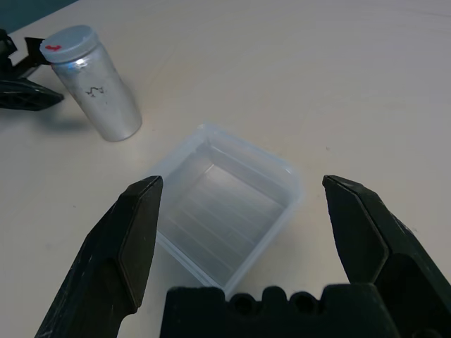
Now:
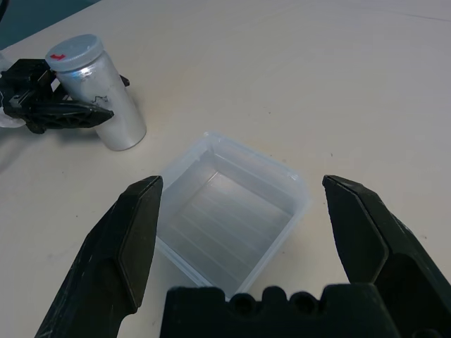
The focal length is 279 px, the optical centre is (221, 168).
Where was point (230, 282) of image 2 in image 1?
[223, 271]
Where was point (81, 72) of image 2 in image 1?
[76, 63]
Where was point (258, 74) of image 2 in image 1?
[255, 66]
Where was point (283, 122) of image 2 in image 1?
[279, 115]
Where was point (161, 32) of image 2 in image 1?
[156, 21]
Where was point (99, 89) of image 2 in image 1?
[95, 81]
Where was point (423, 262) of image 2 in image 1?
on the gripper
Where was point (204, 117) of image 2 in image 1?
[200, 109]
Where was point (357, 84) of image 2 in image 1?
[352, 78]
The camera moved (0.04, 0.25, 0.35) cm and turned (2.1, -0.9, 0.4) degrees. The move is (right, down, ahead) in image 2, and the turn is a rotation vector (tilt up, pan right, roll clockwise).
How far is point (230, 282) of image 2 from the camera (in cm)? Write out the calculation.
In image 1: (223, 271)
Lens distortion: small
With the camera's turn undone = (223, 271) rotated by (-2.1, 0.9, -0.4) degrees = (228, 283)
Disparity in x = 228 − 230 = -2 px, too small to triangulate
Depth ≈ 20.0 cm
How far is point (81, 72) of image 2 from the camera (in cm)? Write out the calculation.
In image 1: (76, 63)
Lens distortion: small
With the camera's turn undone = (76, 63) rotated by (-2.1, 0.9, -0.4) degrees = (83, 76)
Disparity in y = 76 − 72 = 4 px, too small to triangulate
Depth ≈ 25.0 cm
